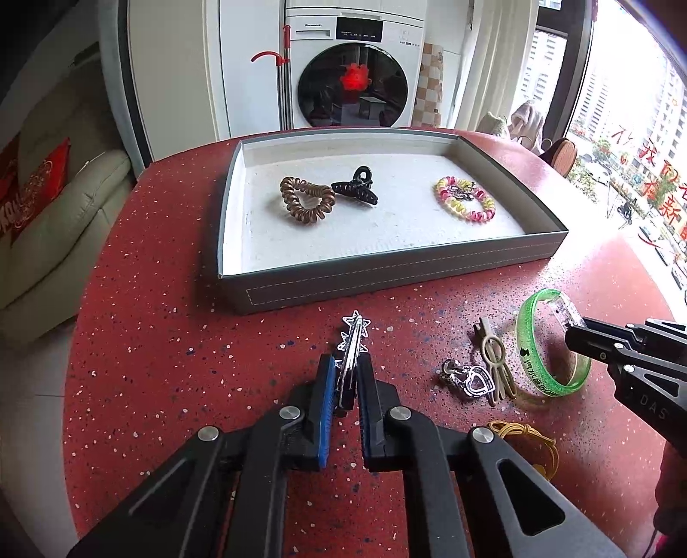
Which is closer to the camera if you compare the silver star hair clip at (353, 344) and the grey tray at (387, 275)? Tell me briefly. That would be the silver star hair clip.
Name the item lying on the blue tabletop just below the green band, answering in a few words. The tabletop is red; a yellow cord loop.
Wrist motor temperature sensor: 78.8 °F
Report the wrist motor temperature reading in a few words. 78.8 °F
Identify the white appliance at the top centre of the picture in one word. Washer
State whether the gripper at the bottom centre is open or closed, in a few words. Nearly closed, on a silver clip
